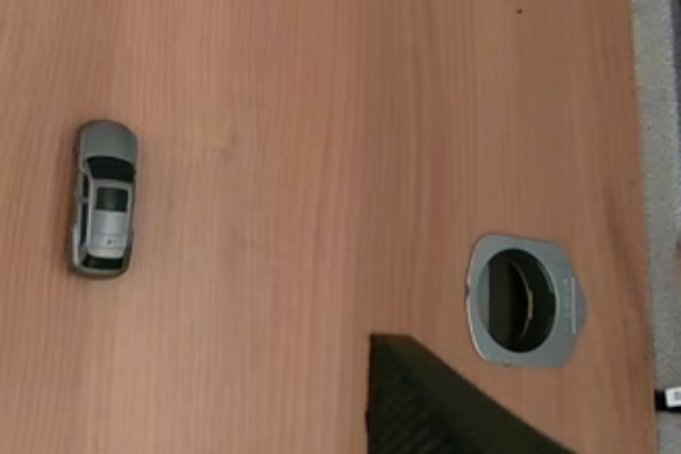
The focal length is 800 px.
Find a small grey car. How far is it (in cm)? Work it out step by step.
Location: (104, 145)
Edges: (98, 277), (109, 123)
Size in the image = √((109 − 98)² + (277 − 123)²) = 154 px
Actual size ≈ 6.6 cm
Depth = focal length × actual size / size in the image = 800 × 6.6 / 154 = 34.3 cm
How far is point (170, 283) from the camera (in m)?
0.359
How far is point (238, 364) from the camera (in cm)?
36.4
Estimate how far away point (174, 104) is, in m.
0.377
